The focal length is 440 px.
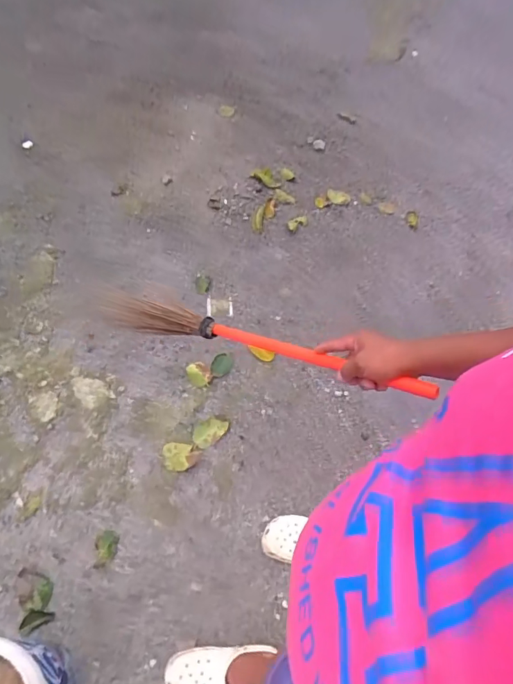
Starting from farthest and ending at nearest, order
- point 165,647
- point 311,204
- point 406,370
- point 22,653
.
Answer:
point 311,204, point 165,647, point 22,653, point 406,370

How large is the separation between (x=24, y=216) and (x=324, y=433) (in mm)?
1530

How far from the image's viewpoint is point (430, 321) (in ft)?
5.75

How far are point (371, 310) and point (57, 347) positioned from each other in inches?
47.44

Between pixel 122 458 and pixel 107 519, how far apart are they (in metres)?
0.18

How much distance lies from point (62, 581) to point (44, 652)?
0.21 m

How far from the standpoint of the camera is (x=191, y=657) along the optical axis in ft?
3.55

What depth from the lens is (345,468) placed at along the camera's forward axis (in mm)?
1398

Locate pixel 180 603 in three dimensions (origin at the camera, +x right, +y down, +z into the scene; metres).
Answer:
(-0.208, 0.714, 1.192)

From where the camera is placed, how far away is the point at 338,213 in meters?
1.94

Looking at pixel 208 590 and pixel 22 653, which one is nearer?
pixel 22 653

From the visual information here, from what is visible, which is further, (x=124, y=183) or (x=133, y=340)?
(x=124, y=183)

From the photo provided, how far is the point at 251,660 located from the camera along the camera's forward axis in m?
1.08

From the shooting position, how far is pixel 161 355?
1.58m

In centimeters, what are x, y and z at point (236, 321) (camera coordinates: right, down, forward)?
(-7.4, -7.7, 163.7)

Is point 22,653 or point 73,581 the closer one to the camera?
point 22,653

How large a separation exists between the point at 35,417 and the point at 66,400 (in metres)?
0.10

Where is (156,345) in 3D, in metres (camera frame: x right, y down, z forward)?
(-0.363, 0.014, 1.576)

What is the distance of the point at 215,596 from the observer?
3.960 ft

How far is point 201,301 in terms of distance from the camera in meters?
1.68

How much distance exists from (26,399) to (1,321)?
0.36 m

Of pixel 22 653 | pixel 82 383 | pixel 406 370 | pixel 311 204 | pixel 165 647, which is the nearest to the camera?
pixel 406 370

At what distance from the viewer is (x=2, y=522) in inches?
49.68
